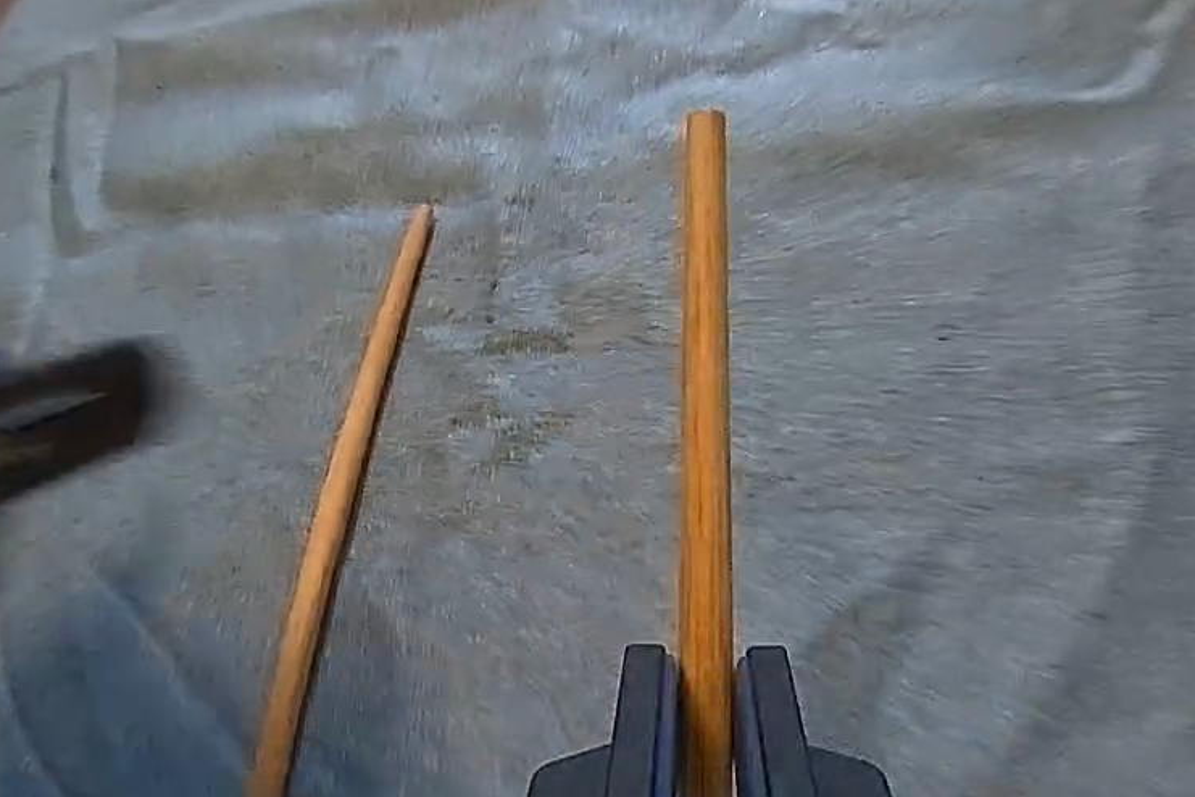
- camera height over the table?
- 19.8 centimeters
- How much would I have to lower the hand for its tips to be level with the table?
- 6.7 centimeters
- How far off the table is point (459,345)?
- 0.0 centimeters
